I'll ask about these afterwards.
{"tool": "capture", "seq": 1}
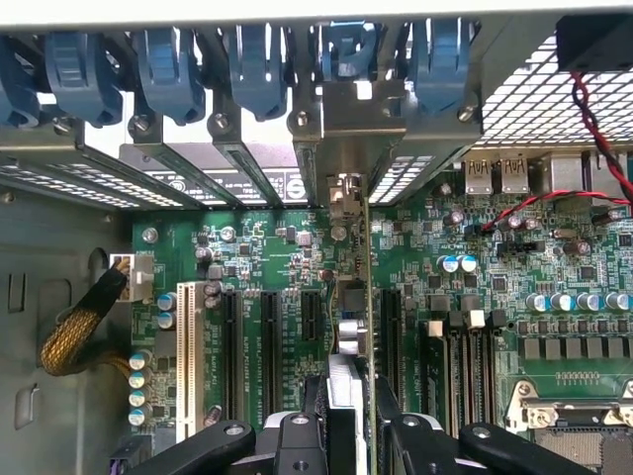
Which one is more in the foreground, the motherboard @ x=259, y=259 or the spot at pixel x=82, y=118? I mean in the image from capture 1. spot at pixel x=82, y=118
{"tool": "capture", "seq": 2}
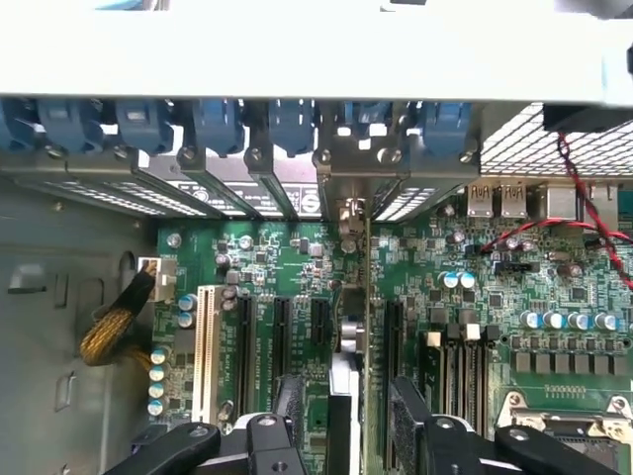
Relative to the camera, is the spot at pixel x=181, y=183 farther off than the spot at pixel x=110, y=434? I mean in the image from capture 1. No
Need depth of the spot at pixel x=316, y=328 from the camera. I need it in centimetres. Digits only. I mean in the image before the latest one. 20.0
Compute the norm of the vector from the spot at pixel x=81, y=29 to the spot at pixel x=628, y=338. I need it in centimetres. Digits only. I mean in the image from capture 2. 27.6
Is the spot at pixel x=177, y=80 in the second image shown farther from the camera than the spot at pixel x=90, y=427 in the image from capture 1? No
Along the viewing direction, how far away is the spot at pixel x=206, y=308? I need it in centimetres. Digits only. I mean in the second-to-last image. 20.2
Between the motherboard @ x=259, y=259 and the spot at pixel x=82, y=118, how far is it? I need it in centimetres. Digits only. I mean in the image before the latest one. 12.3
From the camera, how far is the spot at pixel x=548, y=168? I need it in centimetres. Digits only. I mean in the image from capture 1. 17.9
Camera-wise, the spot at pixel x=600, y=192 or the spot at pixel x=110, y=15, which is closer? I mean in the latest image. spot at pixel x=110, y=15
